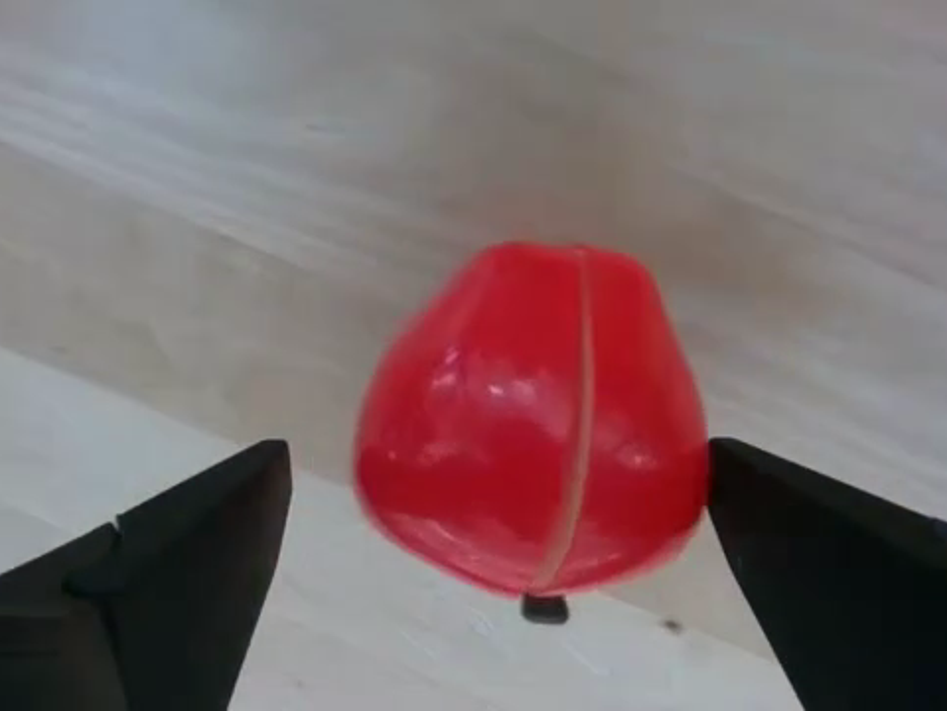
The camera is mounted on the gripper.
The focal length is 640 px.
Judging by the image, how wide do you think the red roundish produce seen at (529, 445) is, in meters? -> 0.055 meters
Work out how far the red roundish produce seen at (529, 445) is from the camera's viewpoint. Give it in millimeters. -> 91 millimeters
